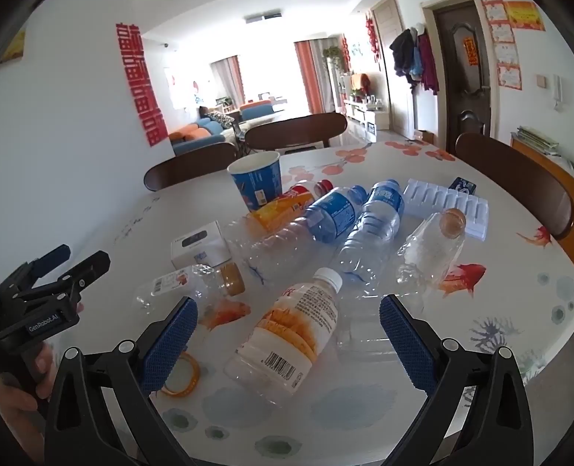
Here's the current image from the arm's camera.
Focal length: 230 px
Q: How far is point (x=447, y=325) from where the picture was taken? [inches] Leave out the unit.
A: 7.3
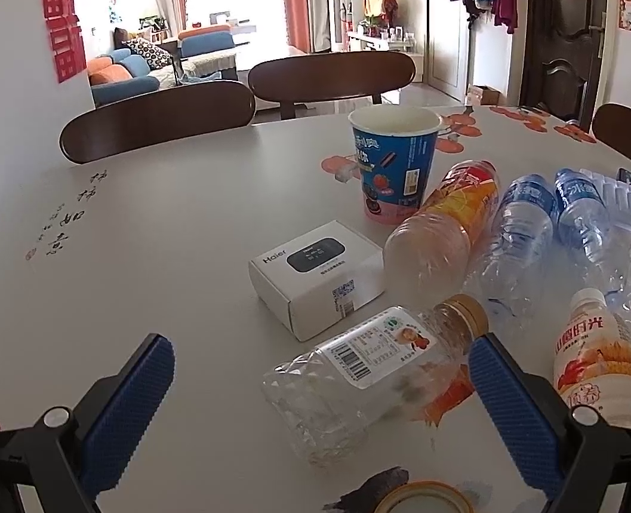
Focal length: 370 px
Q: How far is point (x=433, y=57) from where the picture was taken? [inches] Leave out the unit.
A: 140.4
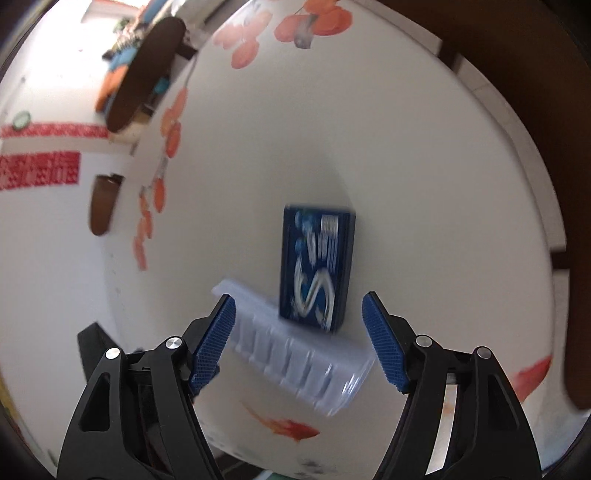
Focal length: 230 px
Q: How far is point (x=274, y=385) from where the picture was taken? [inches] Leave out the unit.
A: 9.6
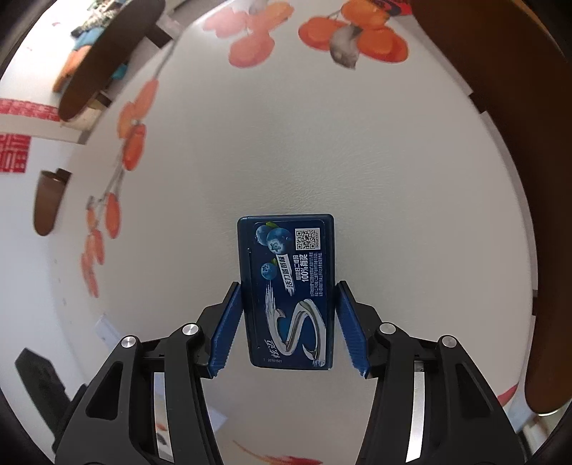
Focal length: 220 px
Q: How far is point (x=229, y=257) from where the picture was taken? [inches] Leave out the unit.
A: 7.5
